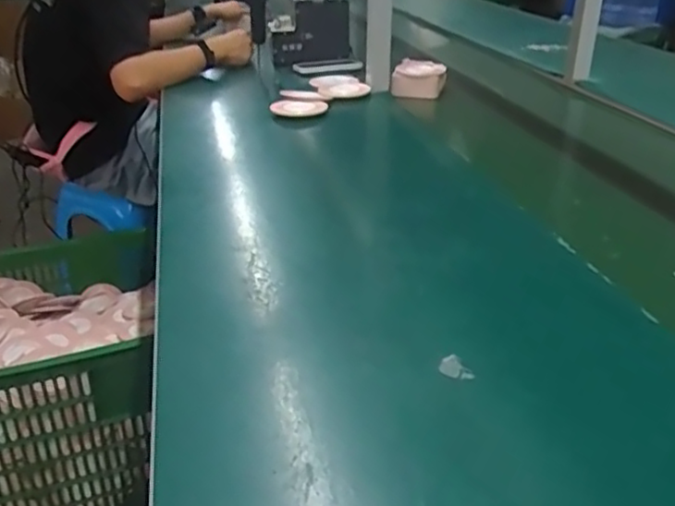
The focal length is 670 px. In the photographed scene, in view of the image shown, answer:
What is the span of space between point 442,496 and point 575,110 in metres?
1.186

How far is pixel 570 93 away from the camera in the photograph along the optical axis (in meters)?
1.417

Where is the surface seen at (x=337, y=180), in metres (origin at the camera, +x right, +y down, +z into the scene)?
(-0.001, -0.156, 1.434)

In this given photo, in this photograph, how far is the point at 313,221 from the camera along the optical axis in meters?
1.489

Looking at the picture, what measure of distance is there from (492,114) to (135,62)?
772 millimetres

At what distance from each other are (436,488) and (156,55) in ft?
3.836

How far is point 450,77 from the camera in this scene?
1464 millimetres

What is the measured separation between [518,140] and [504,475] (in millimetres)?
1176

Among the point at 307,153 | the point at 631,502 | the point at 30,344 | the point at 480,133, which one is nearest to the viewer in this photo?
the point at 631,502

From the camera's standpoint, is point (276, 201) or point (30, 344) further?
point (276, 201)

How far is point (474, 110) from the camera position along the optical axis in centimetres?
150.1

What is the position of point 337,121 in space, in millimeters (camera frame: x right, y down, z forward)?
(-1, -263, 1336)

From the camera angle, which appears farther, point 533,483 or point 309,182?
point 309,182

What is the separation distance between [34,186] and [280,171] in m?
0.694

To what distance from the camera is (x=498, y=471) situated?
0.450 meters

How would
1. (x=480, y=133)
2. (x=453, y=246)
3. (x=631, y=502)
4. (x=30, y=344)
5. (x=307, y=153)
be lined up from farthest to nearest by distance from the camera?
(x=480, y=133), (x=307, y=153), (x=30, y=344), (x=453, y=246), (x=631, y=502)

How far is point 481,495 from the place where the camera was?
432 millimetres

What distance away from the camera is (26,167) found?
163.7 centimetres

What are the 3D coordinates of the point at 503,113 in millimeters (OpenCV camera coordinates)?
(371, -313, 1494)

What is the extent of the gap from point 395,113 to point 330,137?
13.9 cm

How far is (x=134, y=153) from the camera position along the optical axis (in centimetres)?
159.4

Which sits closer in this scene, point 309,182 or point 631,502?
point 631,502

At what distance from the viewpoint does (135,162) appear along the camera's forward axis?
5.278 ft
